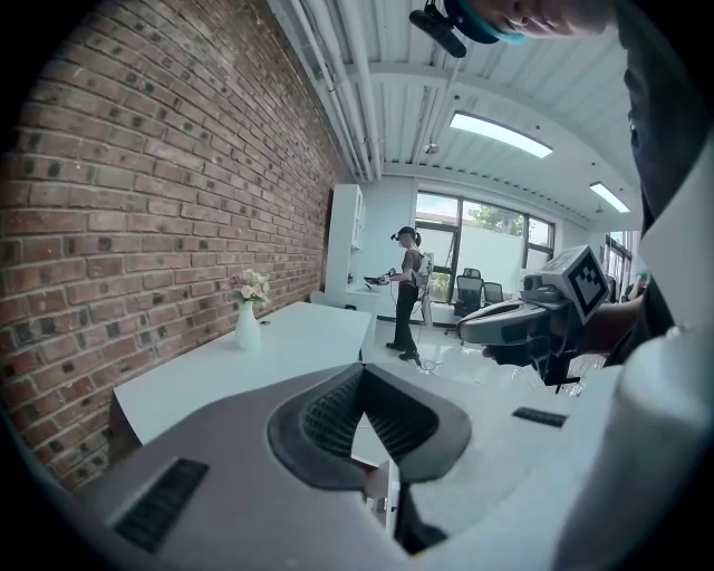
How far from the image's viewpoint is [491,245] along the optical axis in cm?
277.9

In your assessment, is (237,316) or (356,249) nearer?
(237,316)

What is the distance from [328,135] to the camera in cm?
131.5

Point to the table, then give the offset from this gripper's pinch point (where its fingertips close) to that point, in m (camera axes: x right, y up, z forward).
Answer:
(278,358), offset (-0.310, -0.225, 0.448)

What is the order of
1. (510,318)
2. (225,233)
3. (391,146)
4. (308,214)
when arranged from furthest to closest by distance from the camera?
1. (391,146)
2. (308,214)
3. (225,233)
4. (510,318)

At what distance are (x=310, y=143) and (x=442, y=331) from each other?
3.113 m

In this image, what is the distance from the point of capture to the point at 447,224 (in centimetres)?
284.3

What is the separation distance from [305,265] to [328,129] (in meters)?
1.365

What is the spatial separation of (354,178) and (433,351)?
2915mm

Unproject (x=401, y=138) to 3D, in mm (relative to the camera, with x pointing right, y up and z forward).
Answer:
(566, 2003, 1858)

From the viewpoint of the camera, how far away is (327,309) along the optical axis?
1.192m

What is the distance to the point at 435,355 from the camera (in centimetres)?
194.7

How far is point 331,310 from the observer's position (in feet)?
3.857

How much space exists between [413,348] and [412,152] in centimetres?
282.2

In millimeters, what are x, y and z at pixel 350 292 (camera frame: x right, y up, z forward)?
(-95, -94, 1746)

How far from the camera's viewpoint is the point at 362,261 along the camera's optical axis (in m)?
2.871

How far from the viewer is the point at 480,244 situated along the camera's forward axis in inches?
110.62

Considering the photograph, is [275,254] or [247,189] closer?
[247,189]
